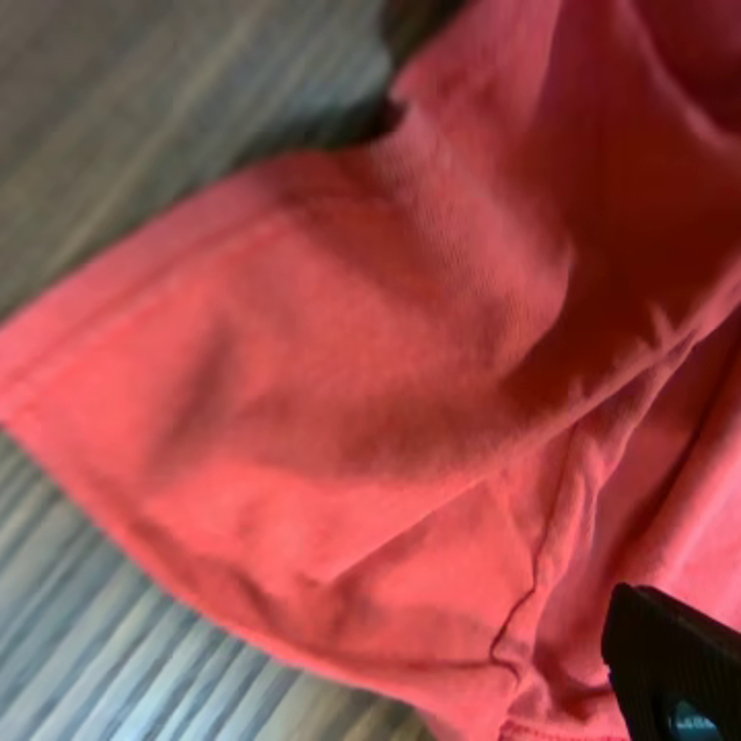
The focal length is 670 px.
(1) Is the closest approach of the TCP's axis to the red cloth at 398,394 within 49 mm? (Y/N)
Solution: Y
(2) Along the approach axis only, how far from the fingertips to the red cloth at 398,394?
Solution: About 73 mm
